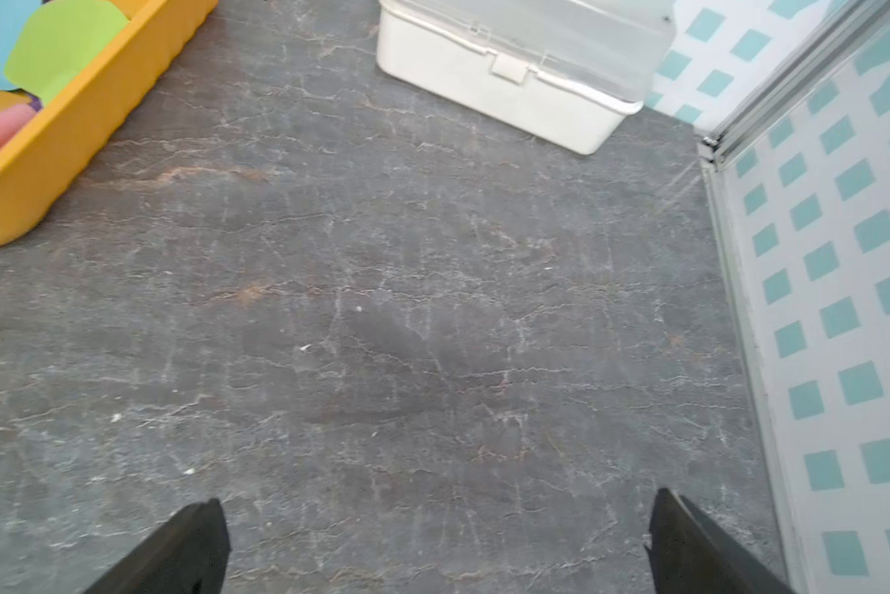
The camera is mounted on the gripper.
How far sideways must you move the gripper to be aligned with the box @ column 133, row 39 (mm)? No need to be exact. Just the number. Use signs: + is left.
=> 207
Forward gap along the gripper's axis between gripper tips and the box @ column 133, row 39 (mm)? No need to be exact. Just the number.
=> 280
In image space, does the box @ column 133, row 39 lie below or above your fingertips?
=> above
